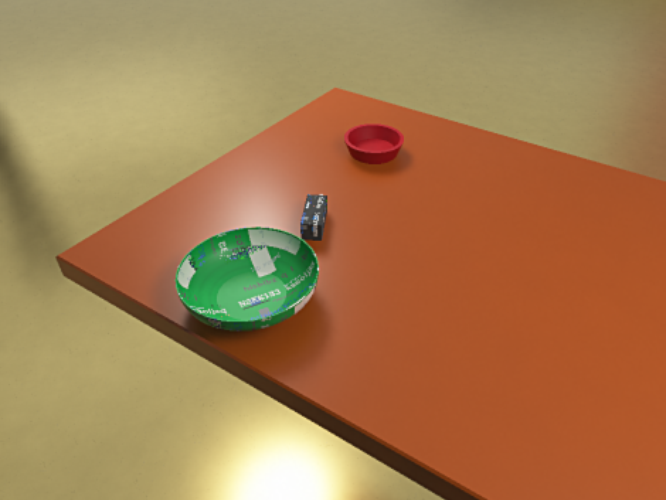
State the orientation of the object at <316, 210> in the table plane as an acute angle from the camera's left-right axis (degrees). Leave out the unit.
84
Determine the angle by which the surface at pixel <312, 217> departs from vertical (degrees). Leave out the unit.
88
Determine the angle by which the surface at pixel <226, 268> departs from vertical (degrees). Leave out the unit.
64
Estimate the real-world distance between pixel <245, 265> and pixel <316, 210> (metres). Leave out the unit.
0.10
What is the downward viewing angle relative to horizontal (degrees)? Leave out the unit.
40
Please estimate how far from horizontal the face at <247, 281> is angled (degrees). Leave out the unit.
0
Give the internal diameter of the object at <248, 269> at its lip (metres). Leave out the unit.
0.13
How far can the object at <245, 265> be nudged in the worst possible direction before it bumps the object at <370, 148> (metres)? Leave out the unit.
0.20
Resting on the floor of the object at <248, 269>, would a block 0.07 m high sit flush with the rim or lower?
no
